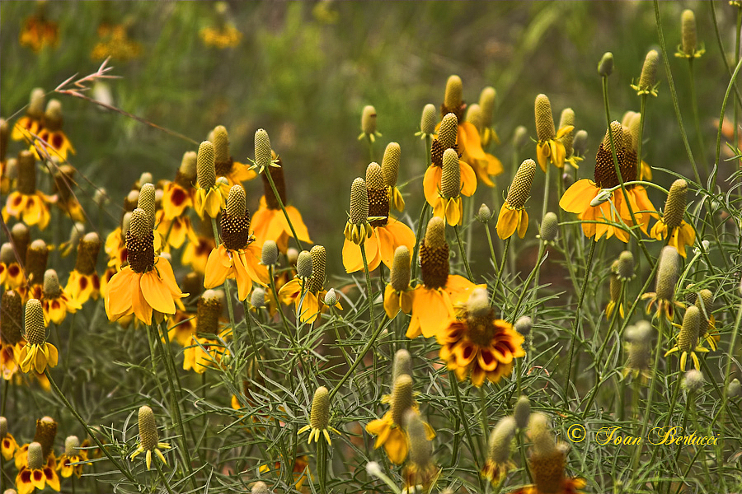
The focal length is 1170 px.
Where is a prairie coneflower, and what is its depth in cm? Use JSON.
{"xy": [436, 285], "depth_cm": 52.5}
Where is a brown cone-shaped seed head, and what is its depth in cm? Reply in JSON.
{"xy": [450, 174], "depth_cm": 55.1}
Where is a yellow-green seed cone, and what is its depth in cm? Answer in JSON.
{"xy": [401, 398], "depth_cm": 47.8}
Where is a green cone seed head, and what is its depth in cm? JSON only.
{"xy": [418, 440], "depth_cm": 44.8}
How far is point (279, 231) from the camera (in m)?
0.630
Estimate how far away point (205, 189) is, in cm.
59.0
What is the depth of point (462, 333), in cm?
48.7
